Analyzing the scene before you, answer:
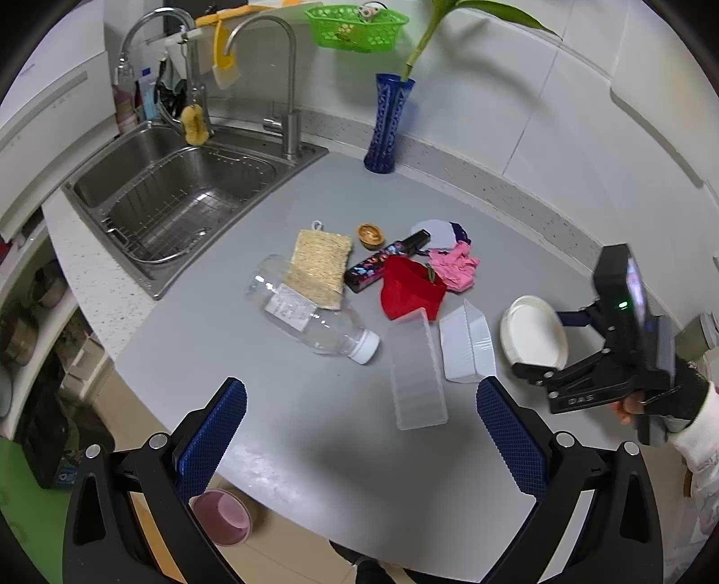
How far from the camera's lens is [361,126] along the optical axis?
44.5 centimetres

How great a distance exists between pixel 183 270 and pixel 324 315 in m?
0.19

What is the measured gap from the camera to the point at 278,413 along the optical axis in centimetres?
23.0

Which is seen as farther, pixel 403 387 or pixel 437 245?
pixel 437 245

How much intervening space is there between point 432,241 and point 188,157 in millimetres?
557

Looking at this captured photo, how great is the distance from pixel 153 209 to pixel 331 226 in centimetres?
45.8

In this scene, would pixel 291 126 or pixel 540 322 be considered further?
pixel 291 126

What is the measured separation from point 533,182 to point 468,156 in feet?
0.40

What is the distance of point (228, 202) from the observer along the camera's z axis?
1.791ft

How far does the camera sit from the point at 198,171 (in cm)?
50.0

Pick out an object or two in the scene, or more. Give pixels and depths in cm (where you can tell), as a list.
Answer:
- green basket (358, 25)
- nut shell (370, 236): 34.4 cm
- dark floral tube (368, 271): 29.9 cm
- clear lid (415, 372)
- red bag (411, 286): 26.4 cm
- white plastic tray (468, 341): 24.2 cm

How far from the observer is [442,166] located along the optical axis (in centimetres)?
43.8

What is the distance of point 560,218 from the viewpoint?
382 mm

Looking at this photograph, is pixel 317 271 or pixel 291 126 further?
pixel 291 126

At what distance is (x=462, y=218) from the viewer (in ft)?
1.35

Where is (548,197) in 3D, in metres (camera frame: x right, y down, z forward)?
(0.326, -0.187, 0.378)

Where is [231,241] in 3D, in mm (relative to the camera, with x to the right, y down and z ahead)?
(-171, -82, 326)

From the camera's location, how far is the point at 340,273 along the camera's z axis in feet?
0.96
